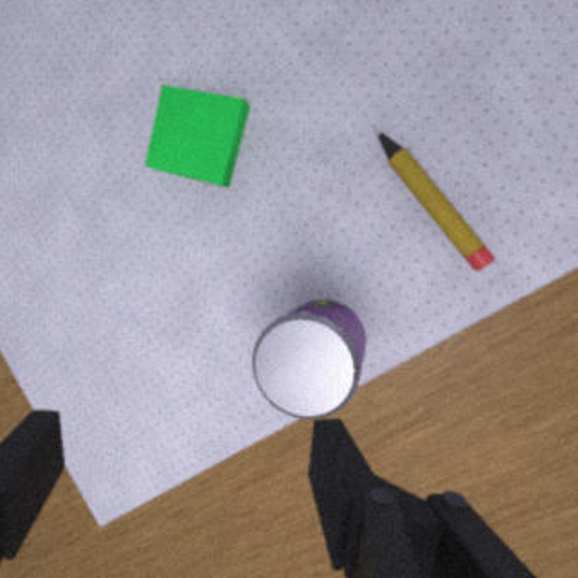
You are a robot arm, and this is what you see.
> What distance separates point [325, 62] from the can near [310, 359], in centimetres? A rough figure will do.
26 cm.
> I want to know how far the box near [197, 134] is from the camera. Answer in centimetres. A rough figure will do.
38 cm.
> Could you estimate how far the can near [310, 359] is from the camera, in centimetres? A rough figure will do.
28 cm.
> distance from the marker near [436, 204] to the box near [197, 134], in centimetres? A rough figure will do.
22 cm.
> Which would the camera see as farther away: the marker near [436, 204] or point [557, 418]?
Point [557, 418].
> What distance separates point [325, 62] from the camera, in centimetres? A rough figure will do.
38 cm.
